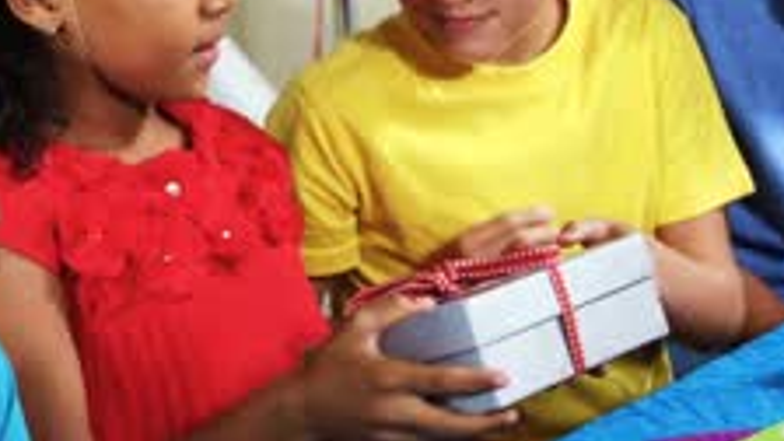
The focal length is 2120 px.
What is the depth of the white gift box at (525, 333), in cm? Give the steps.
Edge pixels: (382, 353), (649, 250)
True size ~ 17.8 cm
Size in the image = sqrt((649 - 382)**2 + (353 - 250)**2) = 286 px
Depth = focal length * true size / size in the image = 2120 * 17.8 / 286 = 131.9 cm
